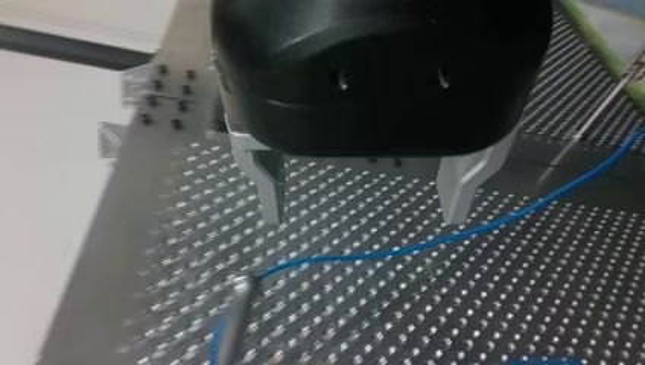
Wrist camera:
What's the depth of the blurred post seen at (x=235, y=323) in this frame? Answer in a sentence.
=> The depth is 205 millimetres.
please estimate depth for the spot at (x=207, y=219)
Answer in a sentence.
=> It's roughly 405 millimetres from the lens.
What distance separates the spot at (x=133, y=92) from the camera? Tell me briefly.
=> 546 millimetres from the camera.
i need the depth for the spot at (x=17, y=189)
Tell me briefly.
=> 398 millimetres or so.
Out of the spot at (x=522, y=131) and the spot at (x=177, y=105), which one is the farther away? Tell me briefly.
=> The spot at (x=522, y=131), by depth.
